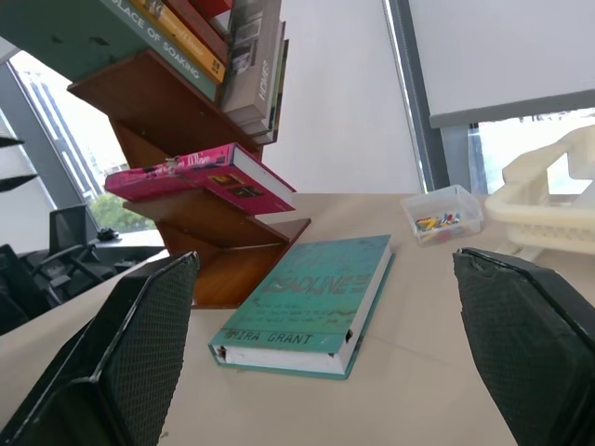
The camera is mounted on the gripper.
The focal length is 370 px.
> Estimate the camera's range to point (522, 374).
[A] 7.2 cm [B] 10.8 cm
A
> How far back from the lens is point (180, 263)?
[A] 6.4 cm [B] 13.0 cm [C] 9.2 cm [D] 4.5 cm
C
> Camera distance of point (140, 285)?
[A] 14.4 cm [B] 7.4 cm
B
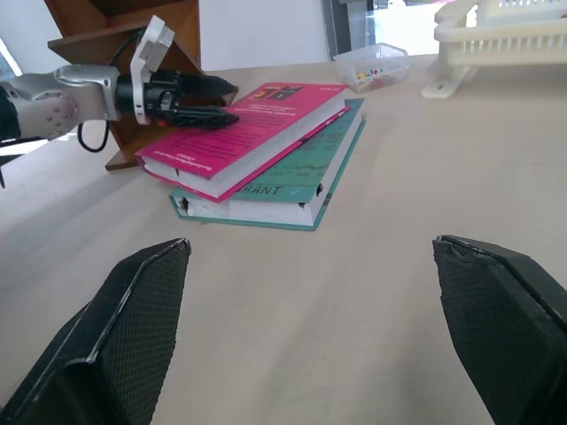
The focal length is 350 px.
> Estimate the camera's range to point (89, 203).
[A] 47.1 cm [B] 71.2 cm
A
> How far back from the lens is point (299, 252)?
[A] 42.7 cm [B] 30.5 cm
B
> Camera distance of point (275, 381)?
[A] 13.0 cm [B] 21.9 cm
B
